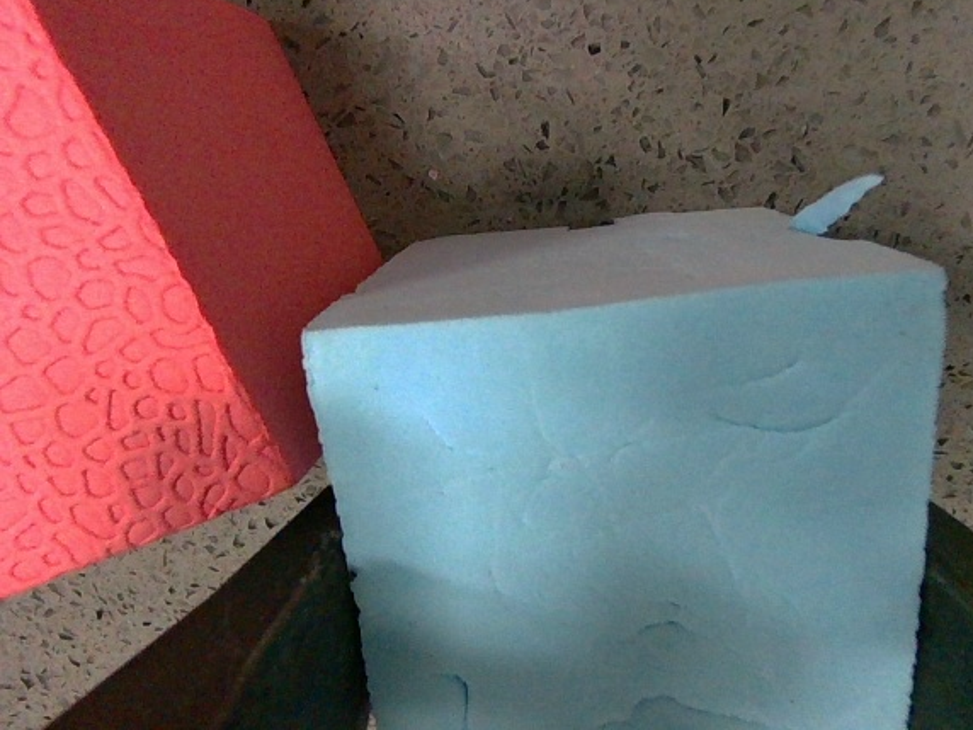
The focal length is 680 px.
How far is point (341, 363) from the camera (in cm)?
6.6
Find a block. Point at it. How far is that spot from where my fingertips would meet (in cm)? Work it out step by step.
Where the fingertips would meet: pixel (612, 455), depth: about 10.2 cm
Block: pixel (630, 450), depth: about 6.7 cm
Ahead = object depth - fingertip depth = 6.7 - 10.2 = -3.5 cm
Right of the fingertips: about -0.2 cm
Down from the fingertips: about -0.7 cm
Total distance = sqrt(ahead^2 + right^2 + down^2) = sqrt((-3.5)^2 + (-0.2)^2 + (-0.7)^2) = 3.6 cm
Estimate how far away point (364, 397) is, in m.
0.067
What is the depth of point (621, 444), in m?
0.067
